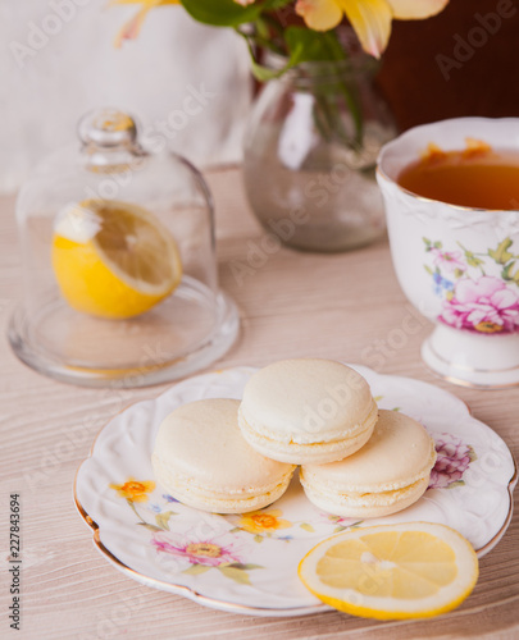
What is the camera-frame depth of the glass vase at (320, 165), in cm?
59.7
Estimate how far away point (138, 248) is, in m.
0.570
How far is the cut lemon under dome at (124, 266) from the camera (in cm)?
56.2
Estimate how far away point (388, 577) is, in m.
0.392
